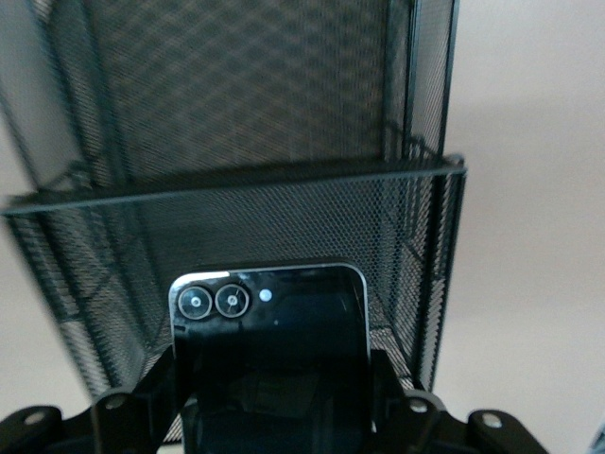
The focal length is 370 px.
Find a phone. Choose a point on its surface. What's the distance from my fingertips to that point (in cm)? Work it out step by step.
Where the fingertips would meet: at (280, 361), depth ≈ 16.4 cm
Phone: at (271, 344), depth ≈ 14.0 cm
Ahead = object depth - fingertip depth = 14.0 - 16.4 = -2.4 cm
Right of the fingertips ≈ -0.2 cm
Down from the fingertips ≈ -1.5 cm
Distance = √(ahead² + right² + down²) = √((-2.4)² + (-0.2)² + (-1.5)²) = 2.8 cm
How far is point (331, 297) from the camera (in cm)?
13.8
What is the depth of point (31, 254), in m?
0.209
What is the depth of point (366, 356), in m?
0.142
